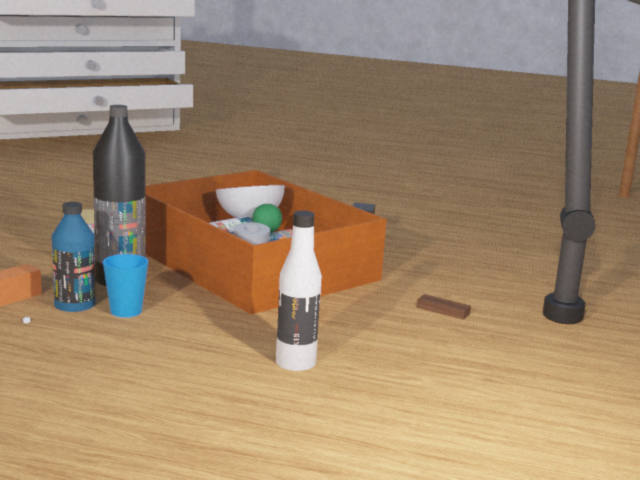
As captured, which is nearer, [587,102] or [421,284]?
[587,102]

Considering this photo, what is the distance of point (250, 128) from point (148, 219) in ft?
4.075

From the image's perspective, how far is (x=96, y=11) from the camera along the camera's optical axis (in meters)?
2.450

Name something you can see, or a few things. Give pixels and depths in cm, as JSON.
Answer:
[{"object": "bowl", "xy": [248, 199], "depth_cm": 176.6}]

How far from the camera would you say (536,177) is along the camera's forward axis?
8.353 ft

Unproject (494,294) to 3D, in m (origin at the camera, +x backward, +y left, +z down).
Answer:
(-1.683, -0.319, 0.100)

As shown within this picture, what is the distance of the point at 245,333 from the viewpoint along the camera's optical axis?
145.8 cm

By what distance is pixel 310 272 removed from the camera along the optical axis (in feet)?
4.288

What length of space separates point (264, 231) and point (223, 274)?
14.0 cm

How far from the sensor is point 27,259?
171.3 centimetres

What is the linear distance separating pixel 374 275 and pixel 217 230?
31.7 cm

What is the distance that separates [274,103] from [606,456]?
240.7 cm

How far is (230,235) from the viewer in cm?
153.8

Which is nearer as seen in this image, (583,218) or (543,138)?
(583,218)

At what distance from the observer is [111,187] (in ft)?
5.090

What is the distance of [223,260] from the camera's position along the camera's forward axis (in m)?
1.567

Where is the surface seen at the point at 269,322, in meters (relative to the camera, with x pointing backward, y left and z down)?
(-1.505, 0.082, 0.135)

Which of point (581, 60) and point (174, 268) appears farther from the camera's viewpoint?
point (174, 268)
